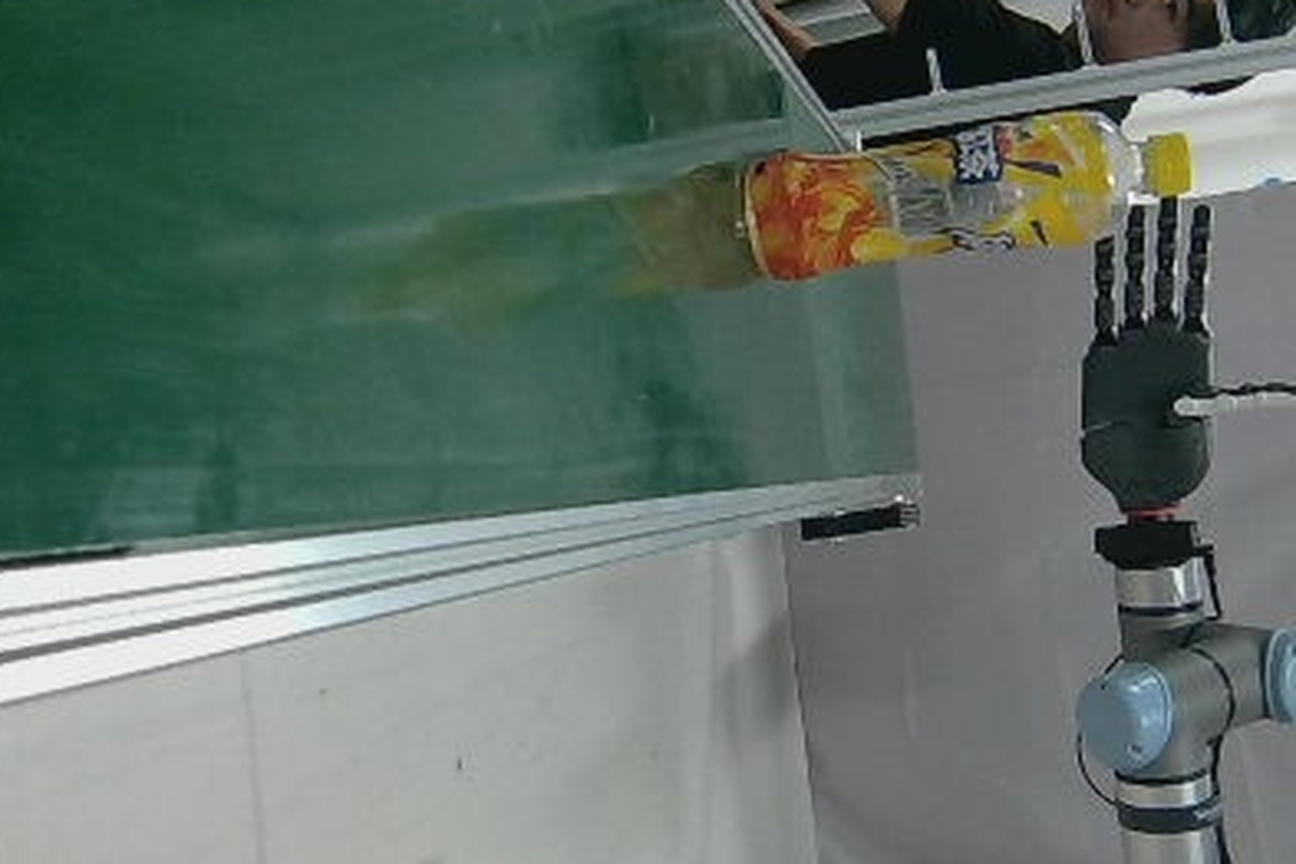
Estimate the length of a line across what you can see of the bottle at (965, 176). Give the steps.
Physical span ~ 6.3 cm
Edge pixels: (960, 131), (975, 249)
Span in pixels = sqrt((975 - 960)**2 + (249 - 131)**2) = 119 px
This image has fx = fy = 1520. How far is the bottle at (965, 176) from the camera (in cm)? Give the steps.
Depth = focal length * physical span / span in pixels = 1520 * 6.3 / 119 = 80.5 cm
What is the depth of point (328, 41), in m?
0.33
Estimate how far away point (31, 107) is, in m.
0.22
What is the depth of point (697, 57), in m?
0.70
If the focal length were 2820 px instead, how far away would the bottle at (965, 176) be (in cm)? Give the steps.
Depth = focal length * physical span / span in pixels = 2820 * 6.3 / 119 = 149.3 cm
